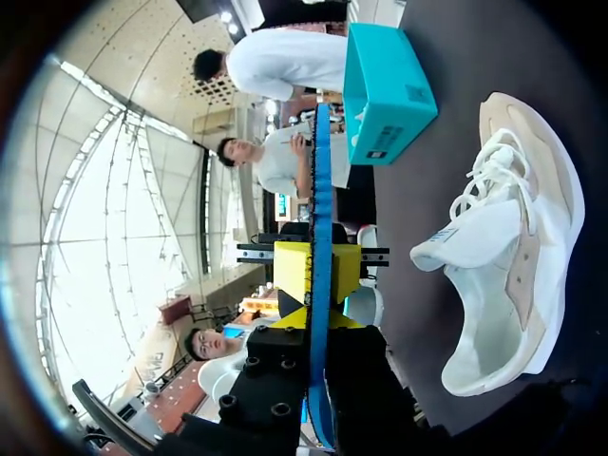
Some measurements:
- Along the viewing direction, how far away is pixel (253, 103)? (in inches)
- ~221.8 inches.
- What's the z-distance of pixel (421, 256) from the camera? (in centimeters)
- ~11.4 centimeters.
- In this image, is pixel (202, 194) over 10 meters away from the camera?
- No.
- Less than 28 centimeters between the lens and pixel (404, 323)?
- No.
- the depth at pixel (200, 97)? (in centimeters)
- ~453.2 centimeters.
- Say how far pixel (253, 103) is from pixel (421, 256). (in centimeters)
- ~752.5 centimeters.
